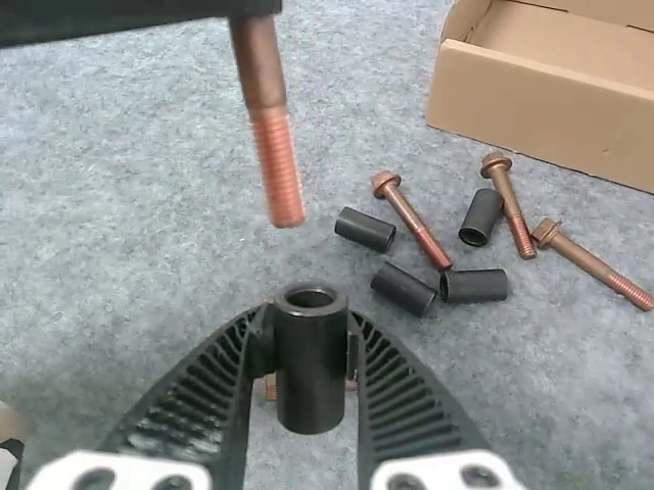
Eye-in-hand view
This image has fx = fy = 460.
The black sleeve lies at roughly 12.3 cm from the camera.
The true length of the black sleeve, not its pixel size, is 4.3 cm.
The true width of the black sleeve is 2.0 cm.
